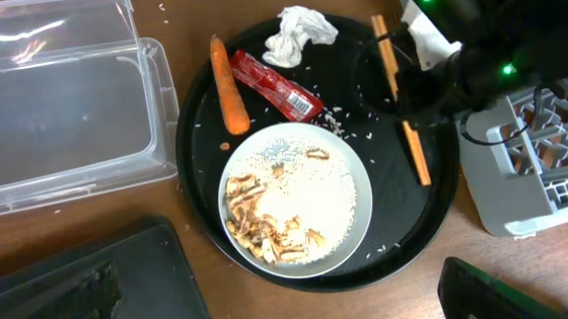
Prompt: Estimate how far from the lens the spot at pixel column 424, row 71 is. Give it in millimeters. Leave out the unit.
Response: 349

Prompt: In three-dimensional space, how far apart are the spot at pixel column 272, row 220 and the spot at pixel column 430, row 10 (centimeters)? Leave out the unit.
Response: 26.8

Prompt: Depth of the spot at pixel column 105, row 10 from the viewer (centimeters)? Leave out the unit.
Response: 35.5

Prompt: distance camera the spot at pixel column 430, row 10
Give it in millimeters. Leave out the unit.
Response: 271

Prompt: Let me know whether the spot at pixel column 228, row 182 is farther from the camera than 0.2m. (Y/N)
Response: Y.

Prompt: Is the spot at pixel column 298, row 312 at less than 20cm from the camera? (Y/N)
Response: N.

